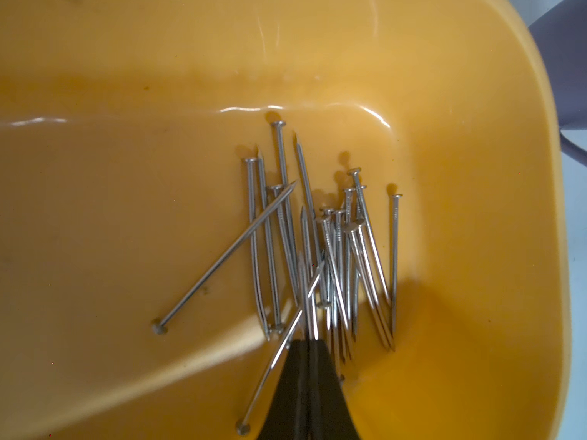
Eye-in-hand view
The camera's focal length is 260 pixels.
To center the shallow yellow-orange plastic storage box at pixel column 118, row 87 on the gripper's axis, what sideways and vertical motion is required? [cm] Digits only. Positive means right and down.
Answer: [-6.3, -8.2]
How far does the hand need to go straight ahead to be even with the nail at pixel column 159, row 323? [cm] Digits only.
Answer: 0.6
What's the range from the camera to the shallow yellow-orange plastic storage box? [cm] Digits only.
Answer: 8.3
to point at the nail at pixel column 159, row 323 how must the gripper move in left right and up down
[cm] Digits only. Count right and down as positive.
Answer: [-5.8, -0.6]
